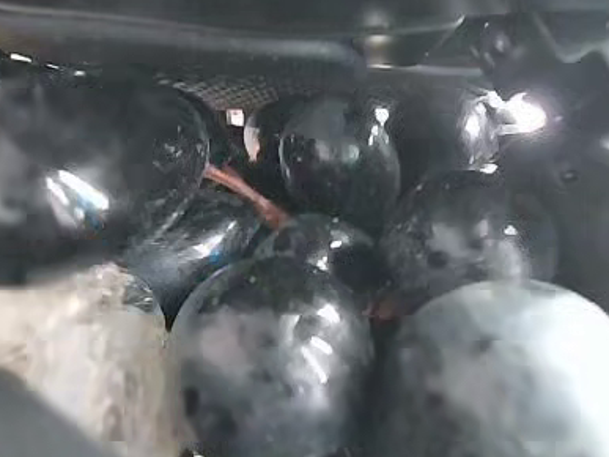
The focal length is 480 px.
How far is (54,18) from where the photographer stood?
68 millimetres

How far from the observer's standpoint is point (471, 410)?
63mm

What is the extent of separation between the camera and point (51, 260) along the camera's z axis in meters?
0.075

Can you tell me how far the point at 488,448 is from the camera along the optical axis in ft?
0.227

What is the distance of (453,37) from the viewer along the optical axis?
7.5 centimetres

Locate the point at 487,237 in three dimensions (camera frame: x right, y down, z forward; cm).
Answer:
(2.8, 0.1, 7.4)

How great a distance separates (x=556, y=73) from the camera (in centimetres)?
7.0

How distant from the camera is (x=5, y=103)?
0.068 m

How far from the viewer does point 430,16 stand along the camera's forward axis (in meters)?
0.067

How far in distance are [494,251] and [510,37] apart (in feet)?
0.105

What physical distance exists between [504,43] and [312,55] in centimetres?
2.9

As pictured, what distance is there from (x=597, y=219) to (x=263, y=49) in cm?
5.6

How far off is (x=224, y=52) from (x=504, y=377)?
0.197ft

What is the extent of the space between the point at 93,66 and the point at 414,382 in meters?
0.066

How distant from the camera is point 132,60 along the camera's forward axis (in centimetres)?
7.3

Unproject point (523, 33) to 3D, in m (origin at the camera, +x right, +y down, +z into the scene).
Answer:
(0.032, -0.028, 0.070)

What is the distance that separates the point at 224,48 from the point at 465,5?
0.034m

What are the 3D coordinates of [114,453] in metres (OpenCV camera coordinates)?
(-0.029, 0.034, 0.072)
